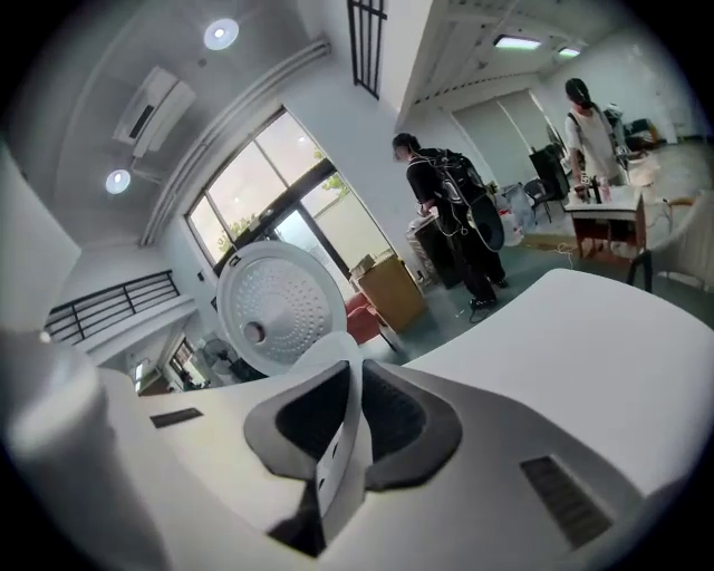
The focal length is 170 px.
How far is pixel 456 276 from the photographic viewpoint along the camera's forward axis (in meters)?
1.956

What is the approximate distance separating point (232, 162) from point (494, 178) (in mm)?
5416

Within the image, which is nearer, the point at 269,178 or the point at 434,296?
the point at 434,296

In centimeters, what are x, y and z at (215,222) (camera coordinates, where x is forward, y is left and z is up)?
(309.5, 322.6, 129.0)

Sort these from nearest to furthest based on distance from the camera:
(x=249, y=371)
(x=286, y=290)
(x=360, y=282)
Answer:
(x=286, y=290), (x=360, y=282), (x=249, y=371)

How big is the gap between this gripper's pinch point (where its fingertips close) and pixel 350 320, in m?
1.579

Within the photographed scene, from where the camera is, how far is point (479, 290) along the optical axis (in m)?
1.381

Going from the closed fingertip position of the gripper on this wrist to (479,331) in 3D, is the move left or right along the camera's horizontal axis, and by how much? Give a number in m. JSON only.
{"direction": "right", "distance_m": 0.351}

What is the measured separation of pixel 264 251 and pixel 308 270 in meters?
0.084

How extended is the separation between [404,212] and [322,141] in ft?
6.245

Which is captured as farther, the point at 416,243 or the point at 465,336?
the point at 416,243

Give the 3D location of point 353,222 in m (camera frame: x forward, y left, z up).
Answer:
(3.013, 0.070, 1.037)

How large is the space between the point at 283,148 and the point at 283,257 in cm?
376.3

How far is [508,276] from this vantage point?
145.5 centimetres

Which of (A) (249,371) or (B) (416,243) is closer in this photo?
(B) (416,243)

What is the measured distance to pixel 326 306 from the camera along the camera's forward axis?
0.282 metres

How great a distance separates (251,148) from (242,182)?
762 mm

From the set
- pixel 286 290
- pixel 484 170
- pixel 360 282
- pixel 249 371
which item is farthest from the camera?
pixel 249 371

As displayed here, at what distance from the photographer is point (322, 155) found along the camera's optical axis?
2.724 m

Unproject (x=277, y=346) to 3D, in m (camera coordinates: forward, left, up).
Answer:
(0.304, 0.158, -0.134)

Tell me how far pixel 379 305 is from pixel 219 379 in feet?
14.528

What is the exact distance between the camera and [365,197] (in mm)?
2645

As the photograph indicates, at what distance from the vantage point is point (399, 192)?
8.462 feet

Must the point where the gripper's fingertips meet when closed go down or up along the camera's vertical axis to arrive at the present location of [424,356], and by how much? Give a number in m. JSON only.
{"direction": "down", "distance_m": 0.187}

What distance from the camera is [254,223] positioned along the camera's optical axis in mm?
3005

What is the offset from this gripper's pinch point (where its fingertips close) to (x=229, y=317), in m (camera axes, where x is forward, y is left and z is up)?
(0.188, 0.255, -0.026)

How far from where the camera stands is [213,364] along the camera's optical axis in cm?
306.0
